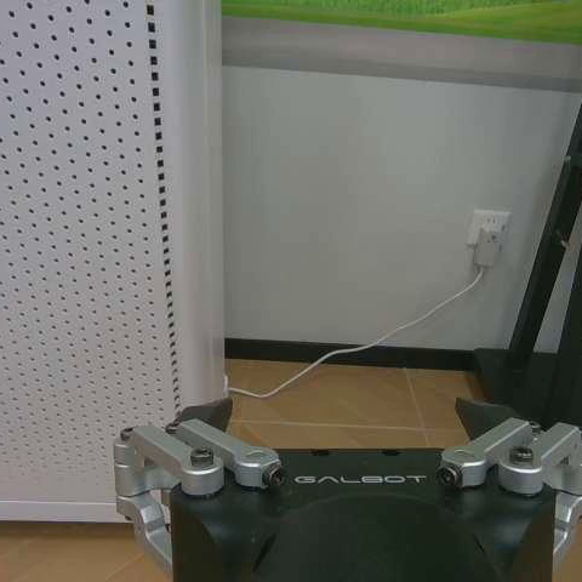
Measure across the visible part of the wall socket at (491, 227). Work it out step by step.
Actual span ≈ 8.1 cm
Opposite edges: (469, 226), (505, 229)
Span in the image = sqrt((505 - 469)^2 + (229 - 226)^2) = 36 px
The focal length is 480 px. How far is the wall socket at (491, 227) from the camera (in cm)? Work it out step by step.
Depth = focal length * actual span / span in the image = 480 * 8.1 / 36 = 108.0 cm
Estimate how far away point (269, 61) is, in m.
0.929
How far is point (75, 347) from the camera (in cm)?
58.3
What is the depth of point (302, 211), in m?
1.071
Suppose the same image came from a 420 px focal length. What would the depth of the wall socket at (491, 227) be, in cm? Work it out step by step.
Depth = focal length * actual span / span in the image = 420 * 8.1 / 36 = 94.5 cm
